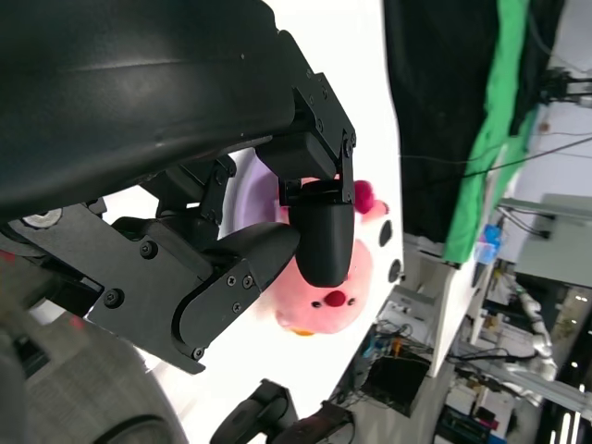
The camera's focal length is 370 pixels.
In camera coordinates, the point at 440,351 has a depth of 4.7 feet.
In camera coordinates, the point at 556,81 has a depth of 3.7 feet.
In camera coordinates, the point at 409,406 has a depth of 8.2 feet.
In camera coordinates, the point at 126,410 has a depth of 4.2 feet.
In camera coordinates, the point at 103,373 has a depth of 3.9 feet.
In camera coordinates, the point at 554,112 has a depth of 5.4 feet.
